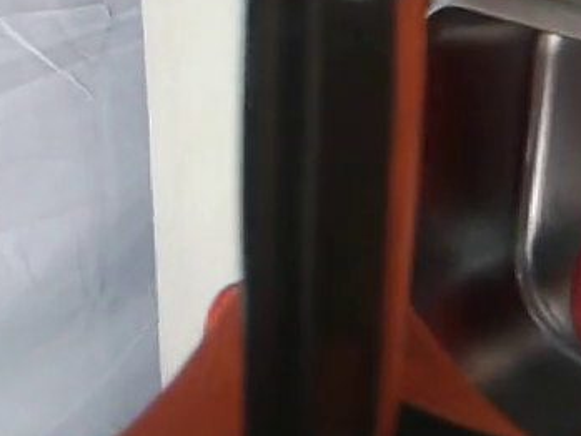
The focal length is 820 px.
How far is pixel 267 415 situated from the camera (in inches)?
2.94

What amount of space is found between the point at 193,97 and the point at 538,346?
0.912 ft

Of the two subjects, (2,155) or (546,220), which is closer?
(546,220)

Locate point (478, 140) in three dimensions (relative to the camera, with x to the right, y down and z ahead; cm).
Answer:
(5.7, -2.3, 24.7)

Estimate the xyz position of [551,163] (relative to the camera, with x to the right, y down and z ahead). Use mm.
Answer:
(82, -17, 256)

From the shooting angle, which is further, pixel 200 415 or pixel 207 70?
pixel 207 70

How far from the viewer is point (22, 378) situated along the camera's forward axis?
0.688 metres

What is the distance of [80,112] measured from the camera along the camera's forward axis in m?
0.596

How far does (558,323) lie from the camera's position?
0.879ft

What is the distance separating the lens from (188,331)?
1.924 ft

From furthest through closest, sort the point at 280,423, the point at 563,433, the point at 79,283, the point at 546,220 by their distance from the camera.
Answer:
the point at 79,283, the point at 546,220, the point at 563,433, the point at 280,423

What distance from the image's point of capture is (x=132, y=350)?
74.1 cm

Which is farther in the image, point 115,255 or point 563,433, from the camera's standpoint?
point 115,255

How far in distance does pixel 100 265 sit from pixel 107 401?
0.488 feet

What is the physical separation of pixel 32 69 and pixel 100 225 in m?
0.145

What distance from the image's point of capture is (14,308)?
0.649 m

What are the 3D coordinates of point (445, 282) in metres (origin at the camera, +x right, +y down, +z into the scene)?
(0.049, 0.020, 0.263)

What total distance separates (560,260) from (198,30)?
260 mm

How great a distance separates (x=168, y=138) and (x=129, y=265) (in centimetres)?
19.0

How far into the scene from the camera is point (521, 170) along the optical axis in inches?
10.28

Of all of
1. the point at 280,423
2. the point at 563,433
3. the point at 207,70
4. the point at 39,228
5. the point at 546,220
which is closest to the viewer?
the point at 280,423

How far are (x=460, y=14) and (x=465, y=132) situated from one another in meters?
0.041

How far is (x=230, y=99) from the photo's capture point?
17.25 inches
